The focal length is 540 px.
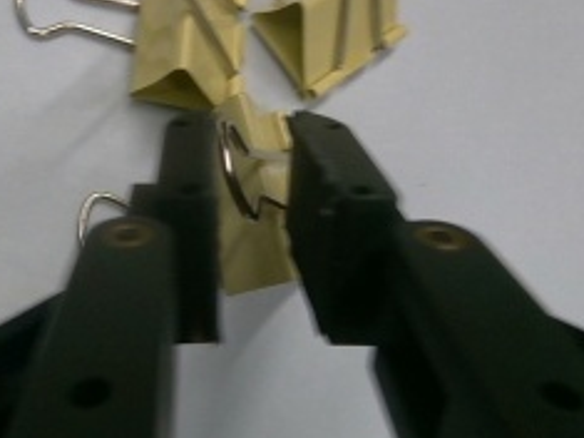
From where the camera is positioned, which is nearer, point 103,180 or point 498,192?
point 103,180

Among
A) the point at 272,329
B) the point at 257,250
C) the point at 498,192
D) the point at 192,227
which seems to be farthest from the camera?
the point at 498,192

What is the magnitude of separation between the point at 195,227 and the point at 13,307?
5.4 cm

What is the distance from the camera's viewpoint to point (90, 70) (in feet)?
0.397

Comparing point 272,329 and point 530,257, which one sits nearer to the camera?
point 272,329

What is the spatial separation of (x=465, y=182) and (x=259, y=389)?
0.091 meters

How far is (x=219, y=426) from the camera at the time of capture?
4.74 inches

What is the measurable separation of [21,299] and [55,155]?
0.106 feet

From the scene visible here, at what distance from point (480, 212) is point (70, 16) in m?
0.129

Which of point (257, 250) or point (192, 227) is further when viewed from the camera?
point (257, 250)

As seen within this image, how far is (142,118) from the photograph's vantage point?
125mm

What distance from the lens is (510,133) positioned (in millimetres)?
187

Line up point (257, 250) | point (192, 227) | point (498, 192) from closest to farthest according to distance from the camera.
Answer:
1. point (192, 227)
2. point (257, 250)
3. point (498, 192)

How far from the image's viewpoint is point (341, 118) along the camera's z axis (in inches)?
6.05

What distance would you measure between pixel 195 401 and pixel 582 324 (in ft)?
0.427

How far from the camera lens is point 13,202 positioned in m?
0.107

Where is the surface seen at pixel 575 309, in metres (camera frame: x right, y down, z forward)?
(0.088, 0.029, 0.184)

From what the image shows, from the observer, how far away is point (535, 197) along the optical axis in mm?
186

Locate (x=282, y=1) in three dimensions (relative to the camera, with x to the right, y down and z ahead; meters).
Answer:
(-0.003, -0.055, 0.136)

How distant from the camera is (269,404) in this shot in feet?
0.417

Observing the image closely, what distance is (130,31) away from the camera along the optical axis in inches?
5.04

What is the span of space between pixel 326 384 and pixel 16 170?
0.089 m

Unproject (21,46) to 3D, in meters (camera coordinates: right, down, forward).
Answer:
(-0.061, -0.039, 0.114)
